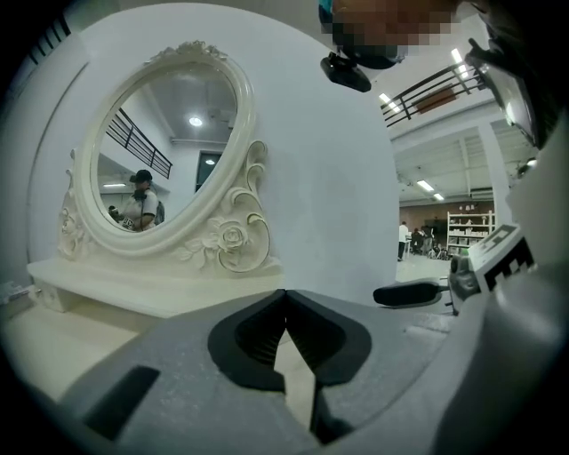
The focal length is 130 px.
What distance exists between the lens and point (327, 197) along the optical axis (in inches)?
16.21

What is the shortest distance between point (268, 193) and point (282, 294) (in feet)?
0.929

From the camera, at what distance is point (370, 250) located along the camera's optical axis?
0.494 m

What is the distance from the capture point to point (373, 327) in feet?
0.158

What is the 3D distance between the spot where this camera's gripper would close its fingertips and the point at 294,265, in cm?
26.6

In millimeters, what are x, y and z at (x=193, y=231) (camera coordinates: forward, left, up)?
(245, 189, -13)

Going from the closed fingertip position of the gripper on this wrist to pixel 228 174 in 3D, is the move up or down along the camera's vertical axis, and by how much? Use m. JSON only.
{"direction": "up", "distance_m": 0.159}

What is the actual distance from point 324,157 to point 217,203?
0.359 m

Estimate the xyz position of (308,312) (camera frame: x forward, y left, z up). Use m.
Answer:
(0.076, -0.015, -0.056)

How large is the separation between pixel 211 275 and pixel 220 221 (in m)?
0.119

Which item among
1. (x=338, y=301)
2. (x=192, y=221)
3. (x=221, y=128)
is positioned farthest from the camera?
(x=221, y=128)

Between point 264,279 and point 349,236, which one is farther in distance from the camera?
point 349,236

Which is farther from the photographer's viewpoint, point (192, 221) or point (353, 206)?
point (353, 206)

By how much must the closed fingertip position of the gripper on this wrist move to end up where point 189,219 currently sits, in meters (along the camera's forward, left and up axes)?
(0.124, 0.197, 0.063)

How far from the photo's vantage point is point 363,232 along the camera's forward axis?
0.476 m

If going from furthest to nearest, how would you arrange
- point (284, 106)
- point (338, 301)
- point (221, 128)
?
point (284, 106) → point (221, 128) → point (338, 301)

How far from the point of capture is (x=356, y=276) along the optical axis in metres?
0.462

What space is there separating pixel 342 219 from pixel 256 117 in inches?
16.41

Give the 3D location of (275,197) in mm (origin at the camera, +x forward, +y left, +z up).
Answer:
(349, 26, 72)

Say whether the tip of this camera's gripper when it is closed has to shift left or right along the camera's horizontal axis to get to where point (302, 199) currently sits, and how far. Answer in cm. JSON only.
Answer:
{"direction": "right", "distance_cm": 4.3}

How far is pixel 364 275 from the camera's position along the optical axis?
1.583 ft

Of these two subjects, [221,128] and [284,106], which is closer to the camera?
[221,128]

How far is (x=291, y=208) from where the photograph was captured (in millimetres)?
365

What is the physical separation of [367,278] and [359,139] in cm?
60.3

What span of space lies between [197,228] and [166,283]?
0.137m

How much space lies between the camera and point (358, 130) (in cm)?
48.4

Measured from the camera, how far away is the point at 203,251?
25.4 cm
